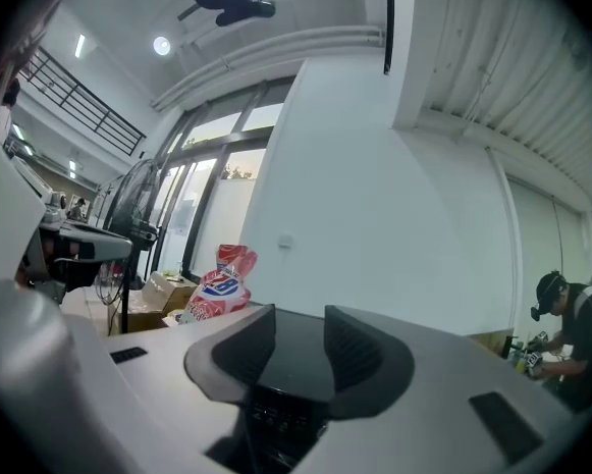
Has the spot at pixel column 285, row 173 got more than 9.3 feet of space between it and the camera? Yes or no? No
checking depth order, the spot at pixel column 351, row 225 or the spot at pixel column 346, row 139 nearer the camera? The spot at pixel column 351, row 225 is in front.
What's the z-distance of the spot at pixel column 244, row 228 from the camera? About 4.1 feet.
